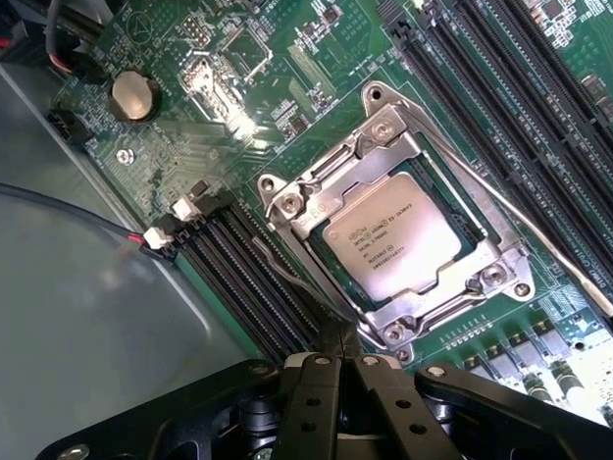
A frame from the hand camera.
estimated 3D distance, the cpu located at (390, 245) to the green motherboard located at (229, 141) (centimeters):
8
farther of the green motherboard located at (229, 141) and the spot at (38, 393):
green motherboard located at (229, 141)
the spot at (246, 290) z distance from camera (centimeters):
18
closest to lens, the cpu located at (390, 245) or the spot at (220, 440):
spot at (220, 440)
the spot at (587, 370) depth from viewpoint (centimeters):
15
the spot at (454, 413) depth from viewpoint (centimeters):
10
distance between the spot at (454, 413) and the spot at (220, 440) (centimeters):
6
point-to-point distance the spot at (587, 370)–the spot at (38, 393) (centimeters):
20
